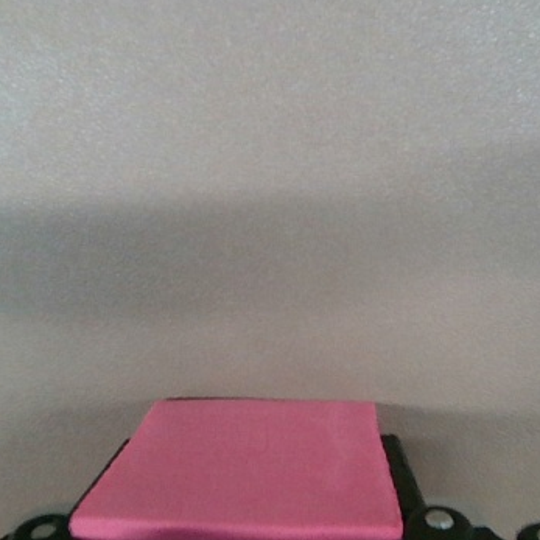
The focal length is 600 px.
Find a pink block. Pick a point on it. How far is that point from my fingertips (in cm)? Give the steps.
Where the fingertips would meet: at (261, 461), depth ≈ 16.4 cm
Pink block: at (237, 504), depth ≈ 11.0 cm
Forward = object depth - fingertip depth = 11.0 - 16.4 = -5.4 cm
Right of the fingertips ≈ -0.1 cm
Down from the fingertips ≈ -1.1 cm
Distance = √(forward² + right² + down²) = √((-5.4)² + (-0.1)² + (-1.1)²) = 5.5 cm
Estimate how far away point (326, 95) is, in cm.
14.8
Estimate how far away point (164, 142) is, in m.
0.15
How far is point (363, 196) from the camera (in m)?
0.15
